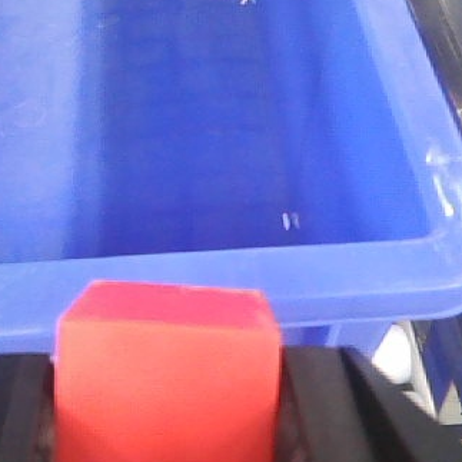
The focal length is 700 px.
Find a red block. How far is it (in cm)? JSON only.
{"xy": [168, 369], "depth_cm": 10.1}
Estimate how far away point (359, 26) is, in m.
0.25
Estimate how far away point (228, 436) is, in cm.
10.3
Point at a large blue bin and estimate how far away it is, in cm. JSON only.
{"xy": [22, 93], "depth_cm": 47.7}
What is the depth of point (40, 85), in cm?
48.1
